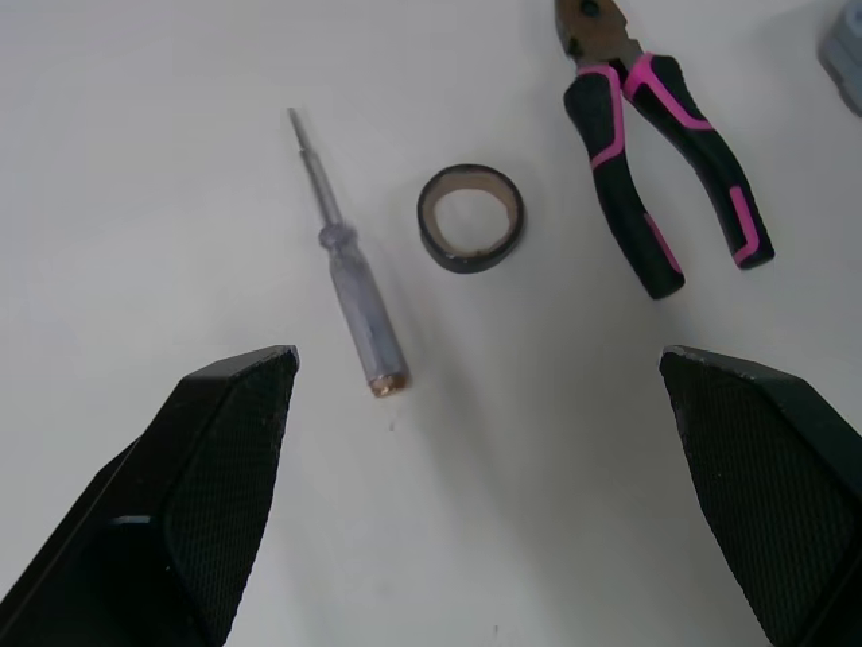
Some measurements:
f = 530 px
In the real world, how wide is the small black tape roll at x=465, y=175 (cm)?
4.1 cm.

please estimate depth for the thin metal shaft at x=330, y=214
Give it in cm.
20.9 cm.

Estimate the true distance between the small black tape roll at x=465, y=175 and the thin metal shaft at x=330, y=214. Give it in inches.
2.2 in.

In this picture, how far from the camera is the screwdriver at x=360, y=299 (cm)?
19.7 cm.

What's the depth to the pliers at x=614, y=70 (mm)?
218 mm.

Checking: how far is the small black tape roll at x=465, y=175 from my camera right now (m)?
0.211 m.

